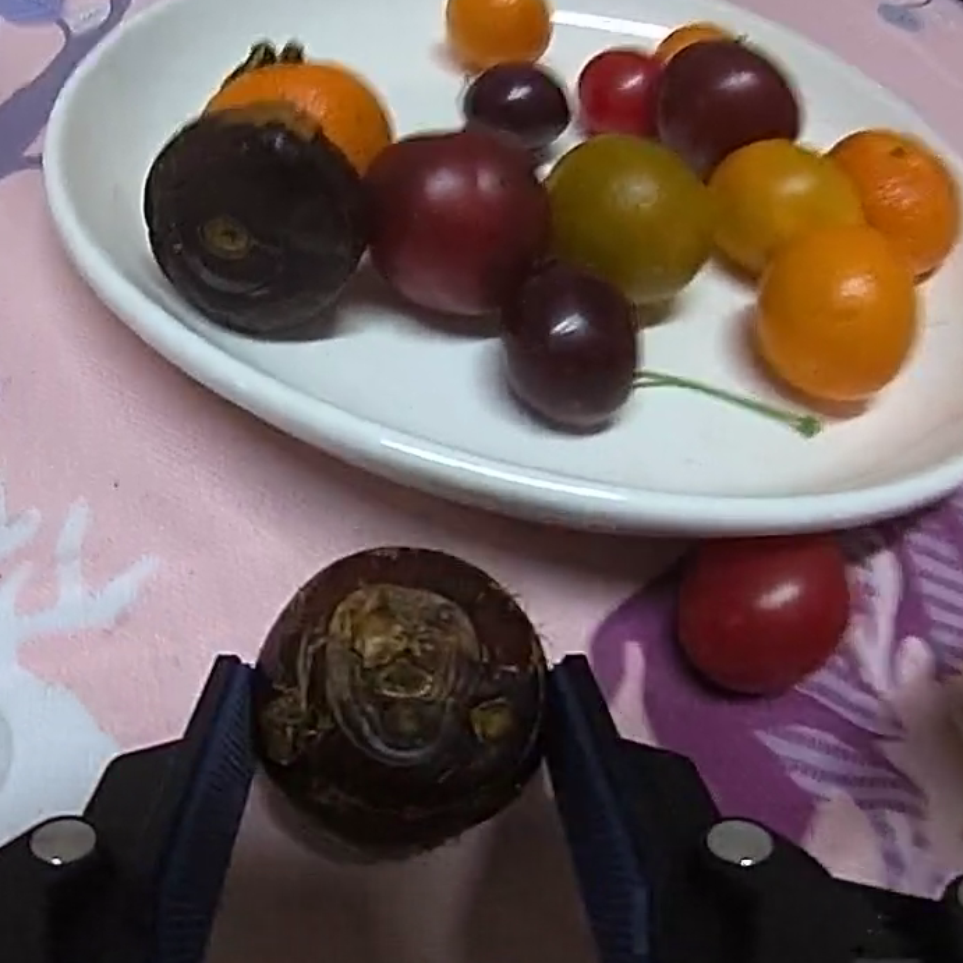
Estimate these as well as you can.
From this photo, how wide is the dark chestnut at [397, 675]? I'd say 3.8 centimetres.
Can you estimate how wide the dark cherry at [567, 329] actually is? My estimate is 2.6 centimetres.
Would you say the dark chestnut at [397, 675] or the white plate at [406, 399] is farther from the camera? My answer is the white plate.
